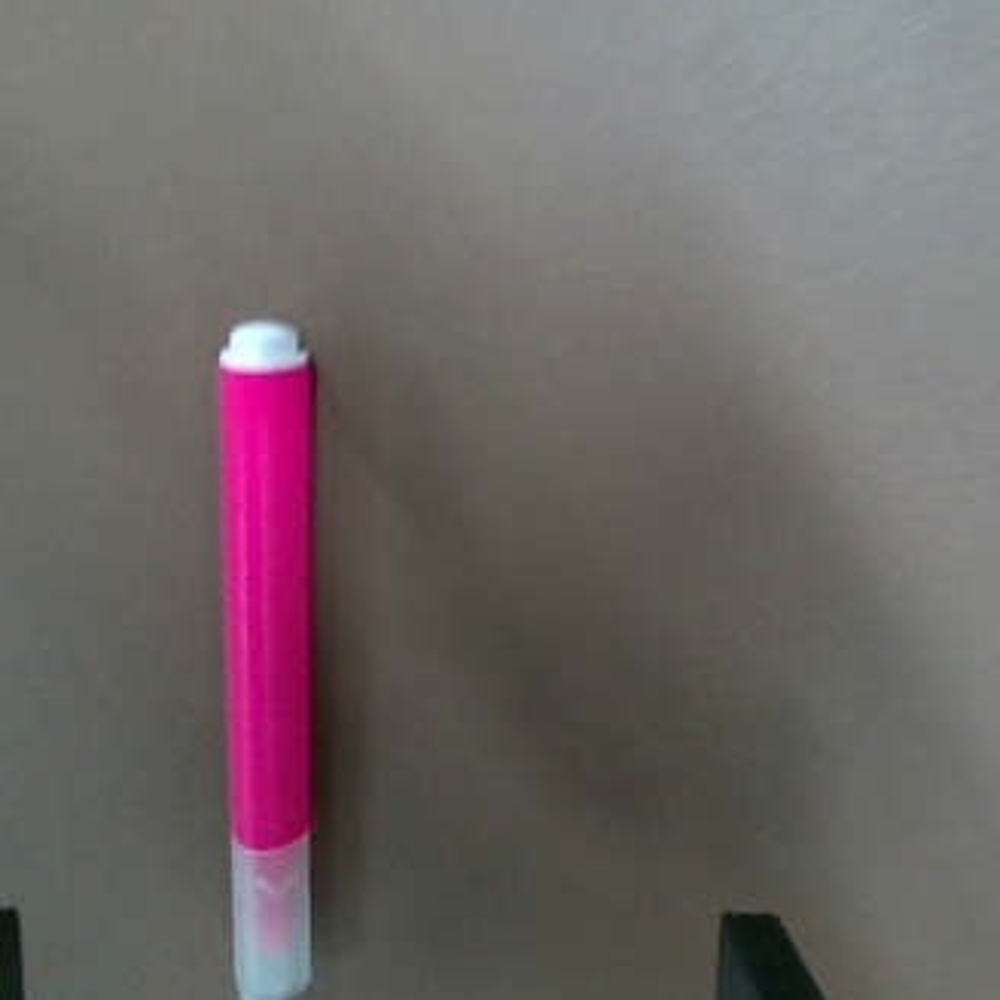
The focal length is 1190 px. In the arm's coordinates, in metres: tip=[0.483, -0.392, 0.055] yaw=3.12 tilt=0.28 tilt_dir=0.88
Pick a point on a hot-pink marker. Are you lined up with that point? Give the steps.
Hot-pink marker: at (263, 632)
Spot straight below the gripper: (452, 717)
Error right in the image ~ -0.032 m
Error up in the image ~ 0.020 m
Image right, in the arm's axes = (cos(yaw), sin(yaw)) = (cos(3.12), sin(3.12)) = (-1.000, 0.022)
Image up, in the arm's axes = (-sin(yaw), cos(yaw)) = (-0.022, -1.000)
Move = error right * image right + error up * image up = -0.032 * (-1.000, 0.022) + 0.020 * (-0.022, -1.000) = (0.032, -0.021) m
New position = tip + move = (0.483, -0.392) + (0.032, -0.021) = (0.515, -0.413) m
Length of the move = sqrt(0.032**2 + (-0.021)**2) = 0.038 m
Lined up (within 0.02 m)? 0.038 >= 0.02, so no
